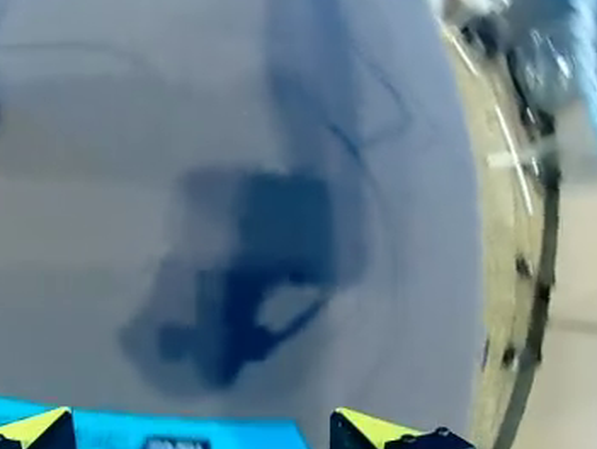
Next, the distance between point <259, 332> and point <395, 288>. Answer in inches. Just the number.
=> 5.8
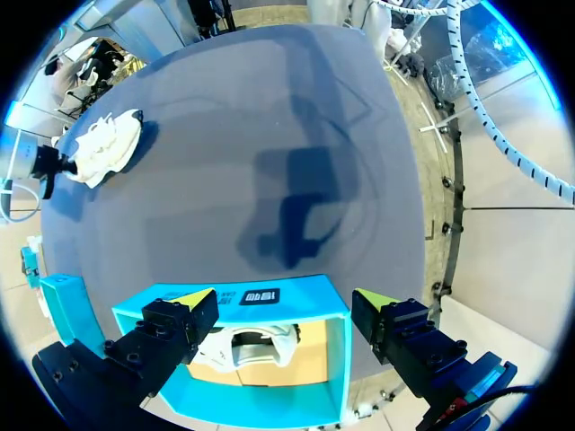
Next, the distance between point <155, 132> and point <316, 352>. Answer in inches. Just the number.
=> 23.6
